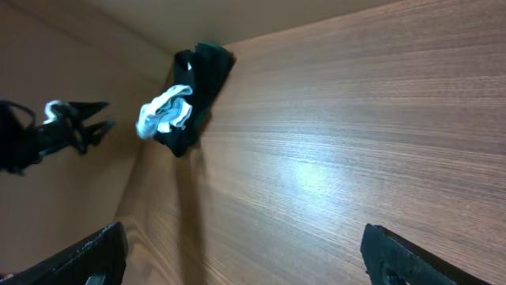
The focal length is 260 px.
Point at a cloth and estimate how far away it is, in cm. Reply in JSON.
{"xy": [166, 113], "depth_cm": 65.8}
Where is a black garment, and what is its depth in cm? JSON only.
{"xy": [211, 60], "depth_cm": 64.4}
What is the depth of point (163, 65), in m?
0.911
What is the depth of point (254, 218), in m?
0.455
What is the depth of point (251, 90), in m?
0.576
